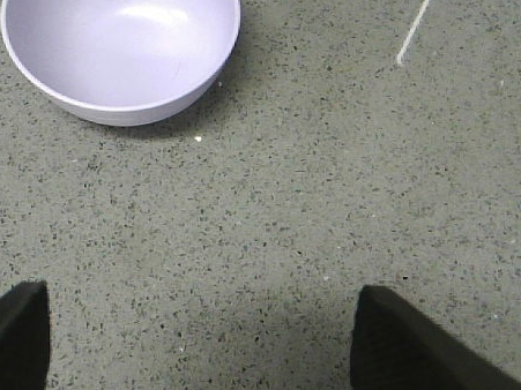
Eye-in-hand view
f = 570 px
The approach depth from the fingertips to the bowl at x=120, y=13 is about 28.7cm.
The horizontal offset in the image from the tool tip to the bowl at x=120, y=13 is 5.2cm left.
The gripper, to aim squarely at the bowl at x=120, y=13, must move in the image up.
